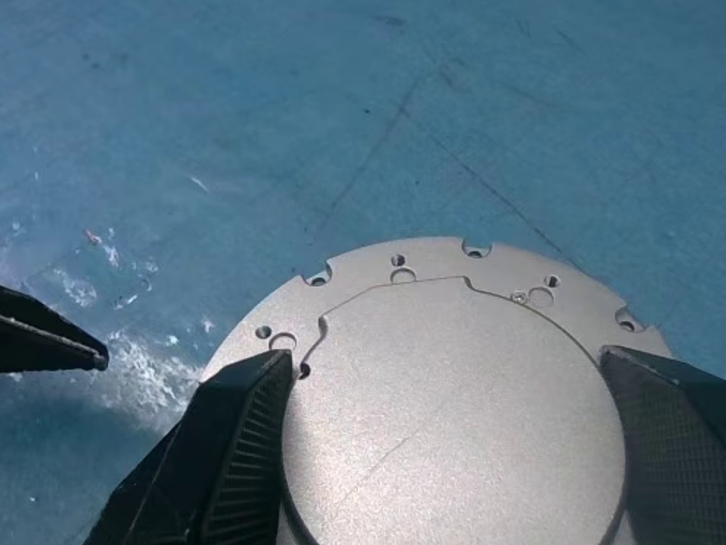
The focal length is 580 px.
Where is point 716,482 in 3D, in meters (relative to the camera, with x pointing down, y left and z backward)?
(0.025, -0.042, -0.066)

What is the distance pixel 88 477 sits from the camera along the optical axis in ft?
0.438

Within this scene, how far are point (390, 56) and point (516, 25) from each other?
0.189 ft

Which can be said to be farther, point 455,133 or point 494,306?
point 455,133

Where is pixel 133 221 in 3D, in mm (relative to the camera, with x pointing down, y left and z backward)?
(-16, 71, -183)

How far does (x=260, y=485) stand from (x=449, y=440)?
3.0cm

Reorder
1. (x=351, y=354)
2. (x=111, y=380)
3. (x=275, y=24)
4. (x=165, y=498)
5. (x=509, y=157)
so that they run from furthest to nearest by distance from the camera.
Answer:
(x=275, y=24) > (x=509, y=157) > (x=111, y=380) > (x=351, y=354) > (x=165, y=498)

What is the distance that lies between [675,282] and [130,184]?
17.1cm

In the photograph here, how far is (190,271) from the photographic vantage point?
171mm

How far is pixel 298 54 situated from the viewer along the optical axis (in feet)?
0.739

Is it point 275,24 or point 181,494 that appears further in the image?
point 275,24

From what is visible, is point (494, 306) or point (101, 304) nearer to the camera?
point (494, 306)

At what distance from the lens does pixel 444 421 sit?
93 mm

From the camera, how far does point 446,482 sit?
0.284ft

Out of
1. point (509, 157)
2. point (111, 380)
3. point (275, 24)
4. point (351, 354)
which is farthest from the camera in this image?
point (275, 24)

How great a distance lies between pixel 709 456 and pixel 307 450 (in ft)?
0.186

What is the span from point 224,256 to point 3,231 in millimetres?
71

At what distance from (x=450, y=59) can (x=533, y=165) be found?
0.062 metres

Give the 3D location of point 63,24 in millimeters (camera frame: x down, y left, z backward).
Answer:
(-107, 129, -254)

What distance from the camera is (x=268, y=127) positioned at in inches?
8.04

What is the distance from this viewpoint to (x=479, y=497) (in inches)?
3.34

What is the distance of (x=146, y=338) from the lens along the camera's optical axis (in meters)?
0.156

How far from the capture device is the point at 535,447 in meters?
0.090
